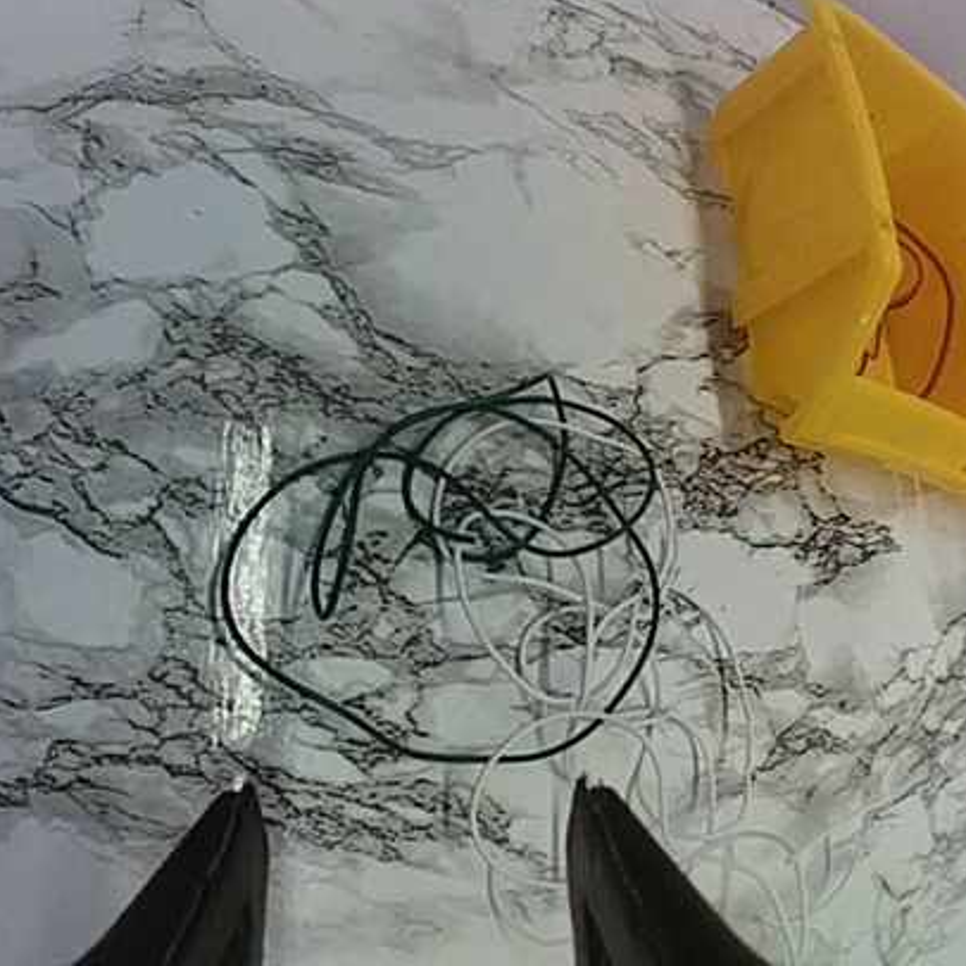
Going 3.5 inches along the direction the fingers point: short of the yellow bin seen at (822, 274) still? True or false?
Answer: True
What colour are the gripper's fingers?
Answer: The gripper's fingers are black or very dark grey.
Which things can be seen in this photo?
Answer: There are a dark cord, a pale cord, a plastic container with a thin cord or wire inside, a marble-patterned surface and two gripper fingers.
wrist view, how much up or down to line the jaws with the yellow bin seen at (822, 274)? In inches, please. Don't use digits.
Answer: One inch up
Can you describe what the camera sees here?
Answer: A tangled dark cord and a tangled pale one lie on a white surface with a grey and black marble pattern. A yellow plastic container with a thin reddish cord or wire inside sits at the upper right. Two dark gripper fingers reach in from the bottom edge.
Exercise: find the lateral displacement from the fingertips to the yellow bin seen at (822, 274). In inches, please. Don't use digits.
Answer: Five inches to the right
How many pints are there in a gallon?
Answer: There are eight pints in a gallon.
